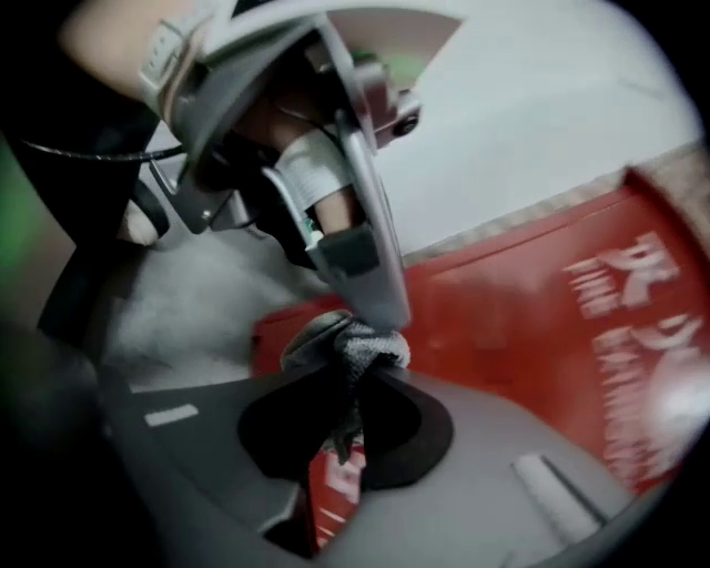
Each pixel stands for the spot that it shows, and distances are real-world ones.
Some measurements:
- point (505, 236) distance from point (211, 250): 42.2 cm
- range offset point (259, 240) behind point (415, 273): 20.2 cm
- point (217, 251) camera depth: 26.9 cm
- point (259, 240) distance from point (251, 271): 8.2 cm
